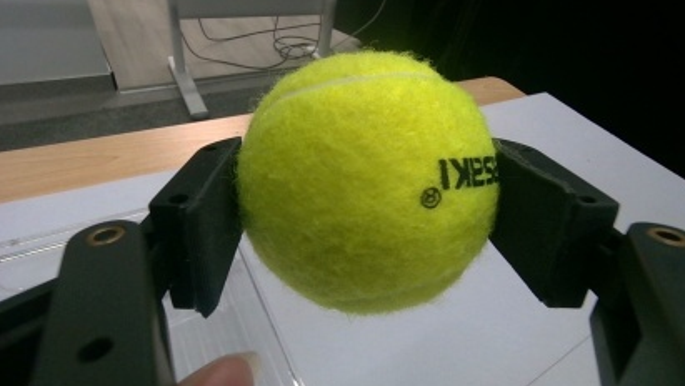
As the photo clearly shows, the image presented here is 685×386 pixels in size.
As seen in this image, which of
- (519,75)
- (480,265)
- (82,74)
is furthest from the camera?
(82,74)

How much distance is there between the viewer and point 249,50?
2059mm

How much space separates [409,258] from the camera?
0.083 metres

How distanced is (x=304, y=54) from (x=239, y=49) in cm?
37.3

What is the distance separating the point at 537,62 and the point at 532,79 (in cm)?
5.8

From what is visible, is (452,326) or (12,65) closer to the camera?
(452,326)

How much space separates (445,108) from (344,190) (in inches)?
1.23

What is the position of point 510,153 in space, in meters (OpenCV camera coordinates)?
(0.045, -0.010, 0.096)

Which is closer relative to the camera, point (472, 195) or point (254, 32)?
point (472, 195)

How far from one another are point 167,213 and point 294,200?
27 millimetres

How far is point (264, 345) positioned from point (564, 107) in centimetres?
60.3

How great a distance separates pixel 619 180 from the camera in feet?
1.542

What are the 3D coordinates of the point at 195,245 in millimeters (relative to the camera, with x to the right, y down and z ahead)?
(-31, 11, 76)

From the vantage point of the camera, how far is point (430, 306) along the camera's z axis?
0.283m

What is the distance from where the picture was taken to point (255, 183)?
0.088 m

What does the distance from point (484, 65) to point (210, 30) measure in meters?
1.560

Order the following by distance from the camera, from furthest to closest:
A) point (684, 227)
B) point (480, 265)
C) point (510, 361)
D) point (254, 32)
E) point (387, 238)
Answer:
1. point (254, 32)
2. point (684, 227)
3. point (480, 265)
4. point (510, 361)
5. point (387, 238)

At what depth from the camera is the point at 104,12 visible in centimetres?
206.6

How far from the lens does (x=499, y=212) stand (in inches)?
3.92

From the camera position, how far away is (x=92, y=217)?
28.8cm

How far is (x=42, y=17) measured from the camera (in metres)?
1.345

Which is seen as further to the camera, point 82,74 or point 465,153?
point 82,74

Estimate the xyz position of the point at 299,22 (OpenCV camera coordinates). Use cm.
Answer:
(-28.0, -110.2, 233.0)
